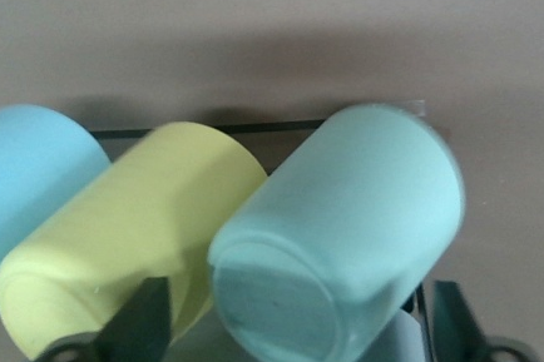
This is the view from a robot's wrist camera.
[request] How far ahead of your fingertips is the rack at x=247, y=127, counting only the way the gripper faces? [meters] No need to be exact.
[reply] 0.14
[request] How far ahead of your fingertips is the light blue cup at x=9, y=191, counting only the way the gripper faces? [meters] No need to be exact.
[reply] 0.02
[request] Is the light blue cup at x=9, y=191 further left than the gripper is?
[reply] Yes.
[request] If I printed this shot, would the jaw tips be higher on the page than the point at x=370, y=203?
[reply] No.
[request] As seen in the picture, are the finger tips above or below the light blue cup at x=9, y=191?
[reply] Below.
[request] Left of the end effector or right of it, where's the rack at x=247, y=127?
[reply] left
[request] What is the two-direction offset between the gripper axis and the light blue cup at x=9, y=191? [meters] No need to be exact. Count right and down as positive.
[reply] [-0.11, -0.03]
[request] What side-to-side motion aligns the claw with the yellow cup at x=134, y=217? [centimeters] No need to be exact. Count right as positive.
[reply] -6
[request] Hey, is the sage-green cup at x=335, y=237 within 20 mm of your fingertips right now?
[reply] No.
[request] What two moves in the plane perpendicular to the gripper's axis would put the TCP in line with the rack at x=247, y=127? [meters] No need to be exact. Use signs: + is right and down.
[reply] [-0.04, -0.04]
